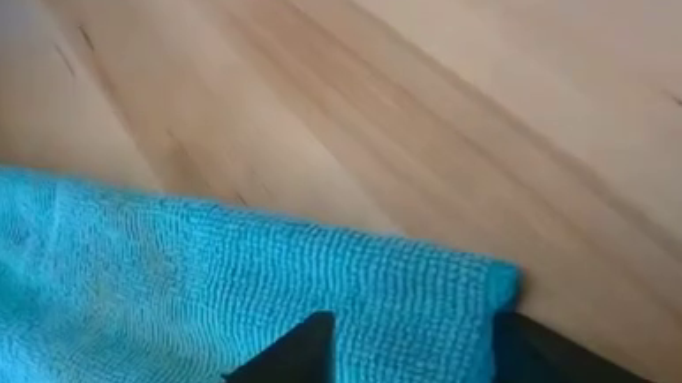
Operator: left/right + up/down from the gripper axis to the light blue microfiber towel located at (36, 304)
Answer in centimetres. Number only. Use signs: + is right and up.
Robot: [-11.4, -2.6]
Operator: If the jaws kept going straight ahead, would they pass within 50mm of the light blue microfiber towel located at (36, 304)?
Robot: no
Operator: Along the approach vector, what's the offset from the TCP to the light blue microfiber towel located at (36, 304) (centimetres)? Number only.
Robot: 6.3
